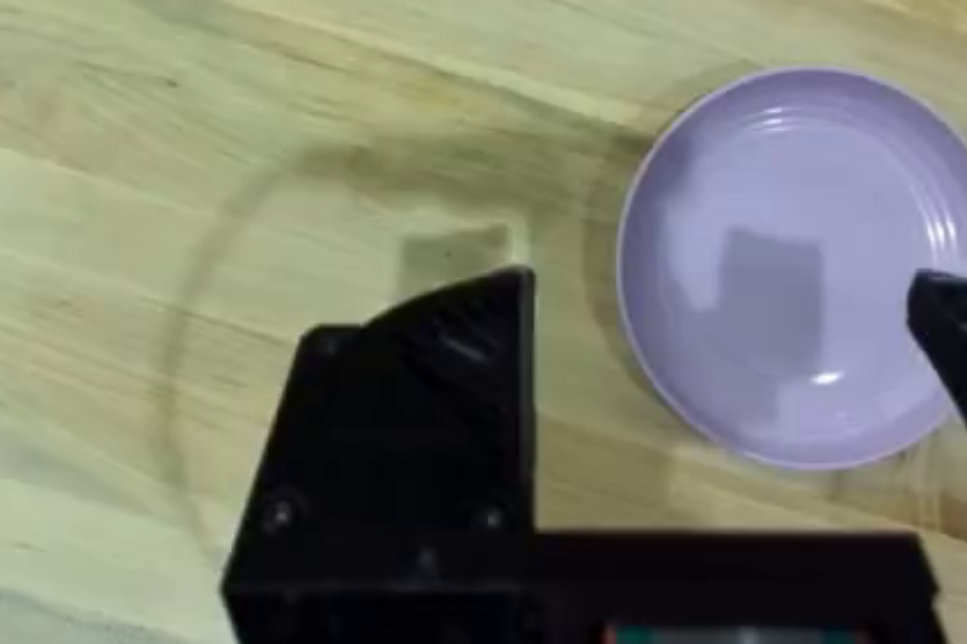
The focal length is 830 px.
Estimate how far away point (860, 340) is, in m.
0.39
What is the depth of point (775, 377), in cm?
38.2
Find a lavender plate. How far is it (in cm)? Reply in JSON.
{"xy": [810, 189], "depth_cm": 38.7}
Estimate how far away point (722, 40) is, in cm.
39.2
